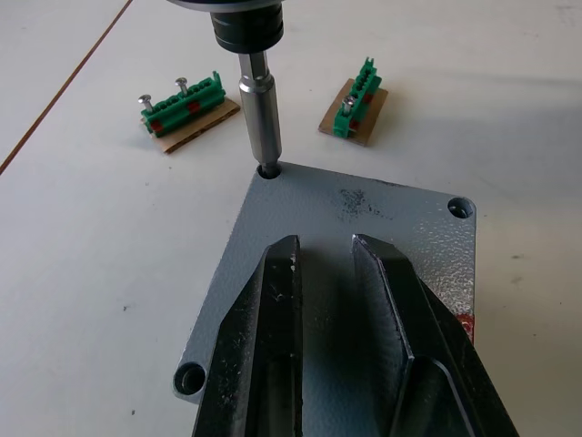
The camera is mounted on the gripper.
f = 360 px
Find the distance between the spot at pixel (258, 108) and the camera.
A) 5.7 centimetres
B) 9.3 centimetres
B
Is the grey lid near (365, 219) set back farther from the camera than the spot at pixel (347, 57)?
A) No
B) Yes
A
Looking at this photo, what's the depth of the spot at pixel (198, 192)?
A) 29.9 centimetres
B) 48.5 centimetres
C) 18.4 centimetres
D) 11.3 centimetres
C
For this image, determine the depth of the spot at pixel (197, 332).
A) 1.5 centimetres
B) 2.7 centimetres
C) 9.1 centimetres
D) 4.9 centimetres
C
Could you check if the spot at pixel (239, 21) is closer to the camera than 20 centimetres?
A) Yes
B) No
A
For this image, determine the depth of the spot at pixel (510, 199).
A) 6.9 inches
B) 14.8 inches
A
